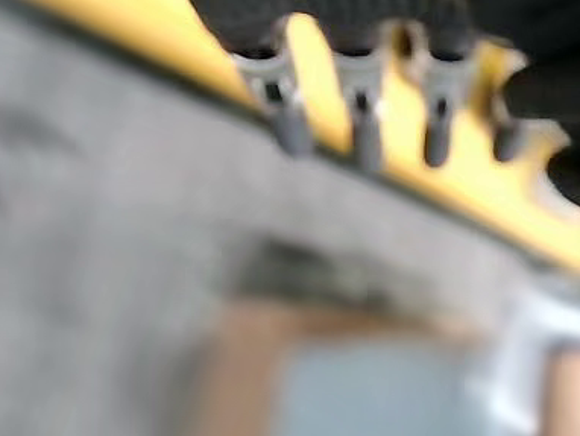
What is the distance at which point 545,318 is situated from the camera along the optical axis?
318 mm

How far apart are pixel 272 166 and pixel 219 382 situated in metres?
0.347

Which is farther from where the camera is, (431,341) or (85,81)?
(85,81)

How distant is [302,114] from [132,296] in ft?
1.692

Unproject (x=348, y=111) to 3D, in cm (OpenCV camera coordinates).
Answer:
(2.1, -3.7, 16.2)

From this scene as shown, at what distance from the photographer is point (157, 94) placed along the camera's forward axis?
26.05 inches

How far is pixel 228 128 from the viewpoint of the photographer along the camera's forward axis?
726 millimetres

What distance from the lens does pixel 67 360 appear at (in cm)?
57.1

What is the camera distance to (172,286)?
0.654 meters

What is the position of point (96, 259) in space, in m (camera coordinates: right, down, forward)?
(-0.223, 0.051, 0.599)

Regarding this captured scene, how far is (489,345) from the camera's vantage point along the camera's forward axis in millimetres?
312

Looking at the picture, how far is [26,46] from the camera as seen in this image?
575mm

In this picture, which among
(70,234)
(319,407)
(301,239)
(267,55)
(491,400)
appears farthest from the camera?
(301,239)

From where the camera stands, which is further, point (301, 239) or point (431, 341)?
point (301, 239)

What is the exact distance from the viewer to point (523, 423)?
0.275 m

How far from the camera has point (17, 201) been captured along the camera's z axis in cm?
55.7

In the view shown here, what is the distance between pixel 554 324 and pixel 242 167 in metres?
0.519

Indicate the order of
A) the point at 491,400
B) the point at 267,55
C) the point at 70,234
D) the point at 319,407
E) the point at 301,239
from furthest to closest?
the point at 301,239
the point at 70,234
the point at 319,407
the point at 491,400
the point at 267,55

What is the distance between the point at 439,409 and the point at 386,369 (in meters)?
0.070

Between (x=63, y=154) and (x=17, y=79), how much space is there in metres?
0.083

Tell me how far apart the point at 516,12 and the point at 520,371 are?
29.3 cm

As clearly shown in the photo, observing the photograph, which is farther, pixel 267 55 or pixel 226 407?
pixel 226 407

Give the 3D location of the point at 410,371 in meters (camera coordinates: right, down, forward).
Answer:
(0.103, 0.132, 0.375)
